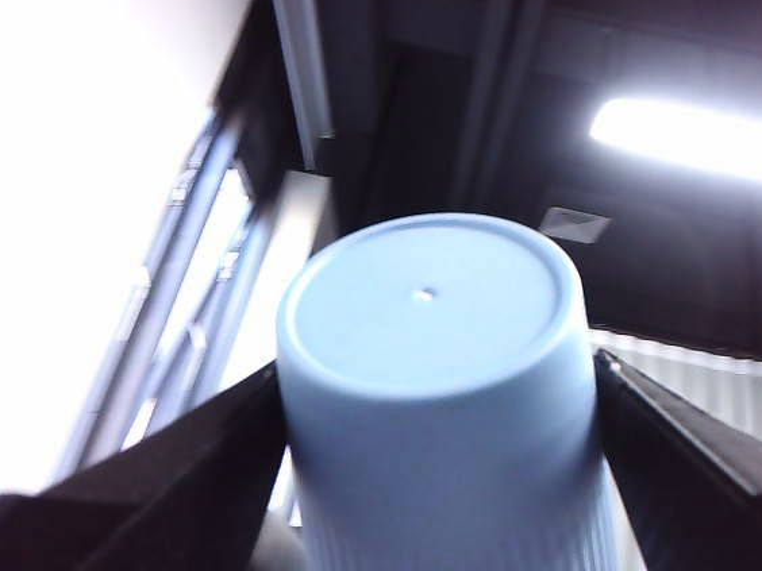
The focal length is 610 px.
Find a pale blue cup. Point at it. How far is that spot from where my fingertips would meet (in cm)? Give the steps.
Where the fingertips would meet: at (441, 371), depth ≈ 13.3 cm
Pale blue cup: at (433, 330), depth ≈ 9.9 cm
Forward = object depth - fingertip depth = 9.9 - 13.3 = -3.4 cm
Right of the fingertips ≈ -0.1 cm
Down from the fingertips ≈ -1.4 cm
Total distance = sqrt(forward^2 + right^2 + down^2) = sqrt((-3.4)^2 + (-0.1)^2 + (-1.4)^2) = 3.7 cm
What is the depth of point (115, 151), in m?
1.319
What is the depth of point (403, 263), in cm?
11.2
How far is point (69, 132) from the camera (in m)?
1.143
